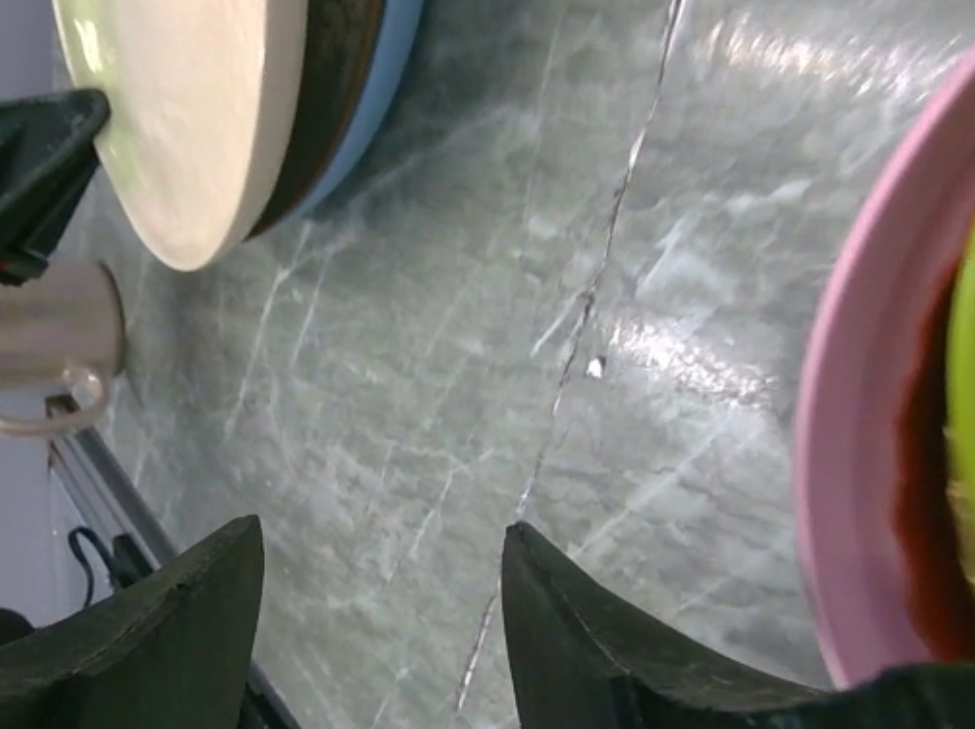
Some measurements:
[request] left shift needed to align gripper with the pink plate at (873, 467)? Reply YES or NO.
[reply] NO
